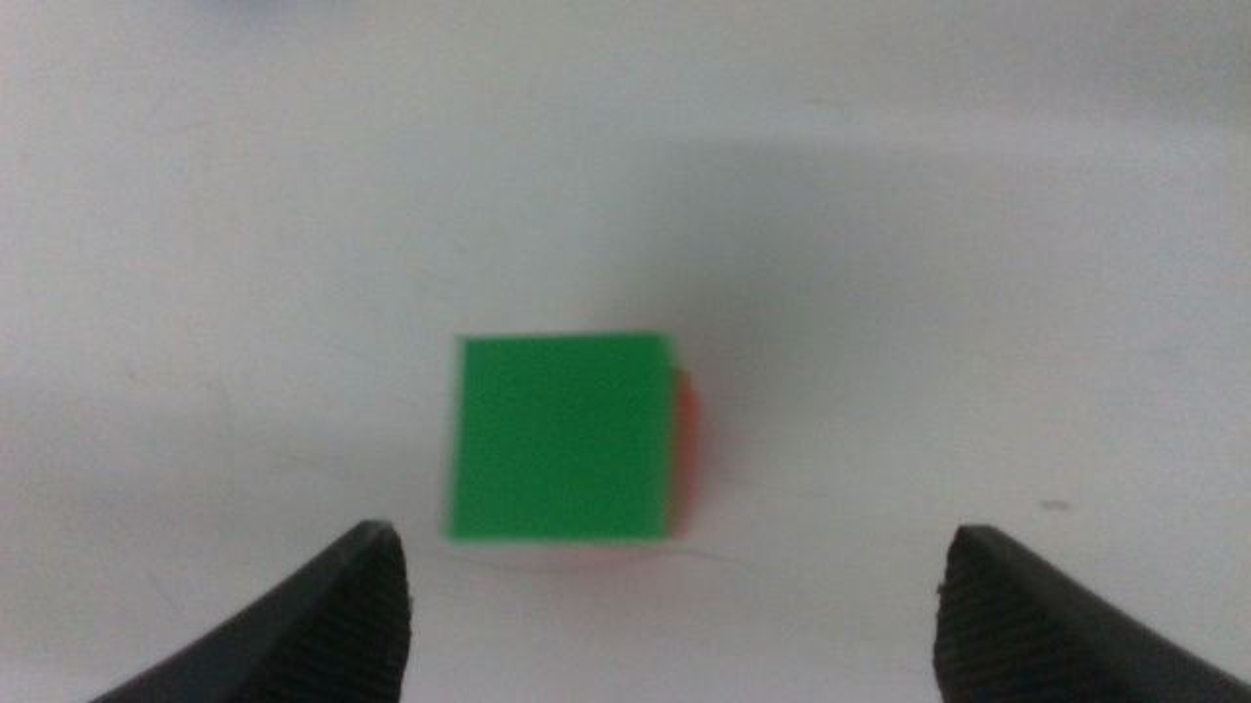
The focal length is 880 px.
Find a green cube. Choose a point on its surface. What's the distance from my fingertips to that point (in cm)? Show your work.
Where the fingertips would meet: at (667, 594), depth: about 11.9 cm
Green cube: at (561, 461), depth: about 20.2 cm
Ahead = object depth - fingertip depth = 20.2 - 11.9 = 8.3 cm
Right of the fingertips: about -1.9 cm
Down from the fingertips: about -0.8 cm
Distance = sqrt(ahead^2 + right^2 + down^2) = sqrt(8.3^2 + (-1.9)^2 + (-0.8)^2) = 8.6 cm
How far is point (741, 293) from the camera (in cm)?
31.3
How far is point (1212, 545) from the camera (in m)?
0.27
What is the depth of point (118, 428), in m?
0.33
